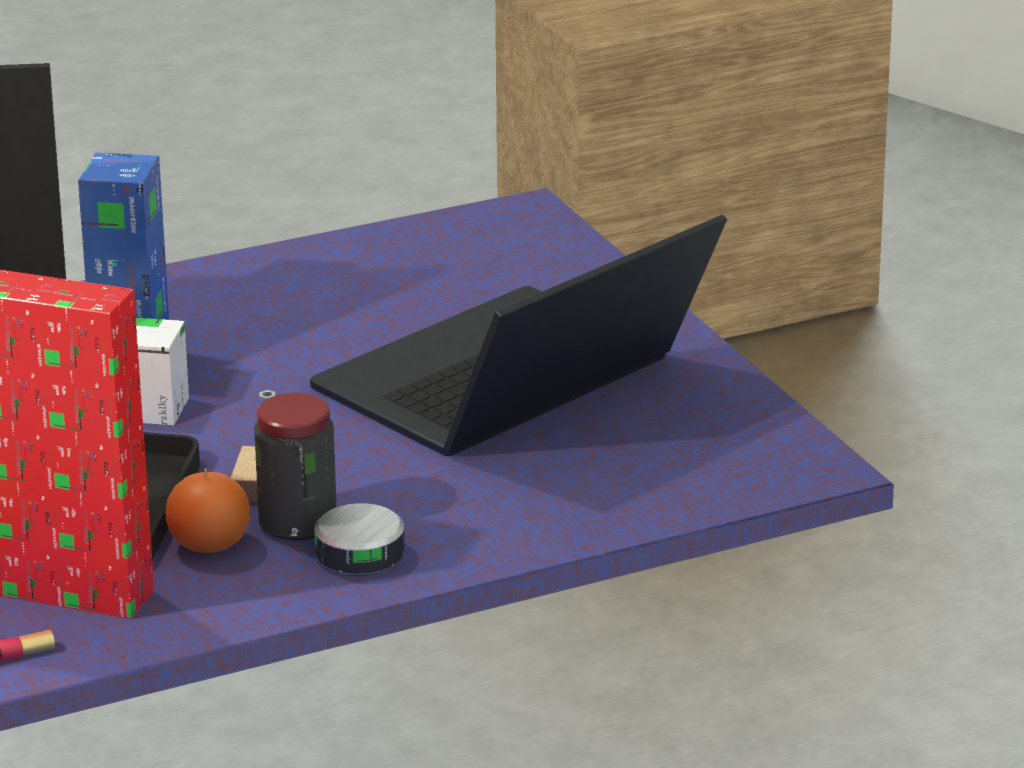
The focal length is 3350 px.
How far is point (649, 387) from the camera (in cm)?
348.9
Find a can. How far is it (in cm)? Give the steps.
Position in the image: (359, 539)
Endpoints: (315, 541), (403, 537)
Span in pixels = sqrt((403 - 315)^2 + (541 - 537)^2) = 88 px
True span: about 8.3 cm
Distance = focal length * true span / span in pixels = 3350 * 8.3 / 88 = 316.0 cm
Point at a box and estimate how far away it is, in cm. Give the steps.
Position in the image: (125, 228)
Endpoints: (82, 239), (163, 234)
Span in pixels = sqrt((163 - 82)^2 + (239 - 234)^2) = 81 px
True span: about 8.8 cm
Distance = focal length * true span / span in pixels = 3350 * 8.8 / 81 = 364.0 cm
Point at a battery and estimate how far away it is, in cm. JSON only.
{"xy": [26, 645], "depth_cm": 302.4}
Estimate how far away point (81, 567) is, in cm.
308.0
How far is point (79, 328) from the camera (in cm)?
296.1
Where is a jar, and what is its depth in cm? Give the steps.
Position in the image: (294, 464)
Endpoints: (292, 393), (298, 539)
Span in pixels = sqrt((298 - 292)^2 + (539 - 393)^2) = 146 px
True span: about 14.0 cm
Distance = focal length * true span / span in pixels = 3350 * 14.0 / 146 = 321.2 cm
